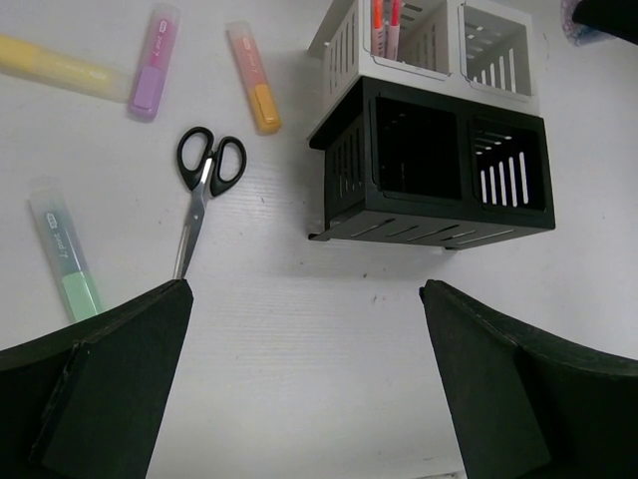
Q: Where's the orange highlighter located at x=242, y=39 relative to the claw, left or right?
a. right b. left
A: b.
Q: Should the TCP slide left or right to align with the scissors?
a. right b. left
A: b.
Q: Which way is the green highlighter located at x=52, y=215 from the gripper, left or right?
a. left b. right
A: a.
